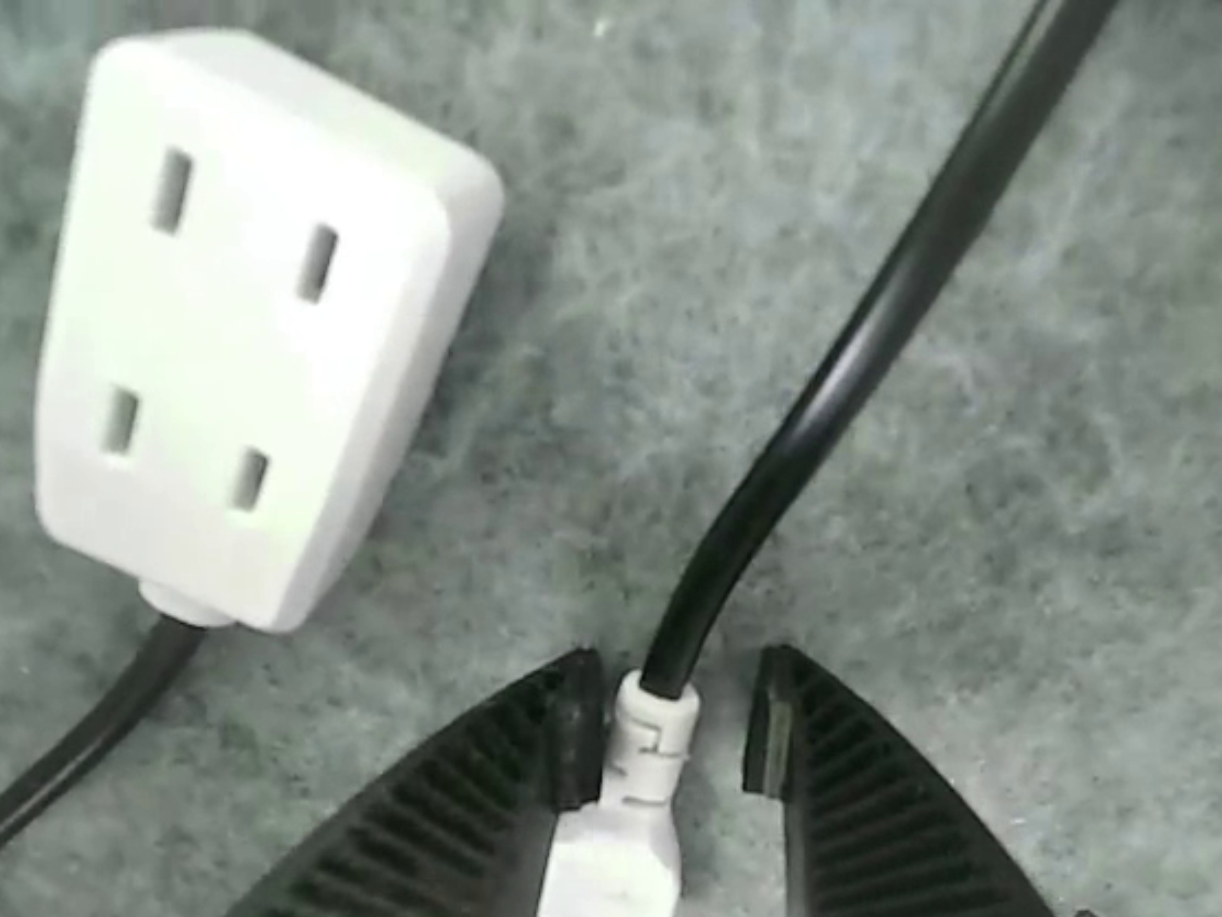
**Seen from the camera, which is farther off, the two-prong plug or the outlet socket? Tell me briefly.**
It's the two-prong plug.

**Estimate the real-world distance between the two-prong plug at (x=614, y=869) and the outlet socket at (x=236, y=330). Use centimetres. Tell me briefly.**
My estimate is 7.4 centimetres.

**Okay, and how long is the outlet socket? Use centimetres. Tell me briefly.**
It's 5.0 centimetres long.

